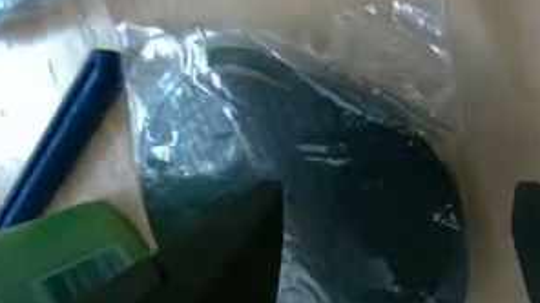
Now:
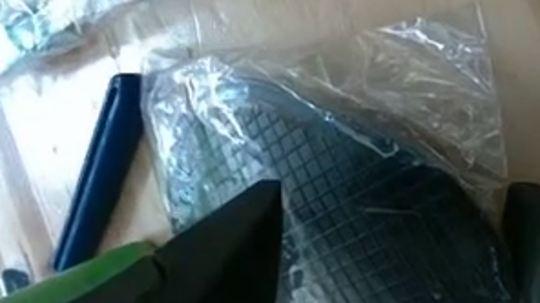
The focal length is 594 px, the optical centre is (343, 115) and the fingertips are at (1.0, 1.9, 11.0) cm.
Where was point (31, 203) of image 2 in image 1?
out of view
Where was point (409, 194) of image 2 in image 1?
[379, 147]
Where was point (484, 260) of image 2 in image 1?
[441, 201]
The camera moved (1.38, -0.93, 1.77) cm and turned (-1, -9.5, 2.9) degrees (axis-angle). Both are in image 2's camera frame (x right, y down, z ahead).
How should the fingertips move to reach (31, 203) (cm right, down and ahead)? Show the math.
In image 1: out of view, so can't triangulate
Depth by eye ≈ 19.3 cm
Right of the camera = (x − centre x) × depth ÷ focal length = (31 − 343) × 19.3 ÷ 594 = -10.1 cm
Down from the camera = (y − centre y) × depth ÷ focal length = (203 − 115) × 19.3 ÷ 594 = 2.9 cm
Offset = (right, down, depth) − fingertips = (-10.1, 2.9, 19.3) − (1.0, 1.9, 11.0) = (-11.1, 1.0, 8.3) cm
If I closed now, would that point be between the fingertips? no
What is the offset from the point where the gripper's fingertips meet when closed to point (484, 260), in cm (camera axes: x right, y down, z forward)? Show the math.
In image 1: (441, 201)
Lens distortion: small
Corrected for the turn = (441, 201) rotated by (1, 9.5, -2.9) degrees = (550, 186)
Shift in y = 186 − 260 = -74 px
Pixels from centre = 186 − 115 = 71 px
Depth = (focal length × move down − pixels from centre × move ahead) ÷ shift = (594 × (-0.93) − 71 × 1.77) ÷ (-74) = (-552.42 − 125.67) ÷ (-74) = -678.09 ÷ (-74) = 9.2 cm
Right of the camera = (x − centre x) × depth ÷ focal length = (484 − 343) × 9.2 ÷ 594 = 2.2 cm
Down from the camera = (y − centre y) × depth ÷ focal length = (260 − 115) × 9.2 ÷ 594 = 2.2 cm
Offset = (right, down, depth) − fingertips = (2.2, 2.2, 9.2) − (1.0, 1.9, 11.0) = (1.2, 0.3, -1.8) cm
If I closed now, would that point be between the fingertips? yes
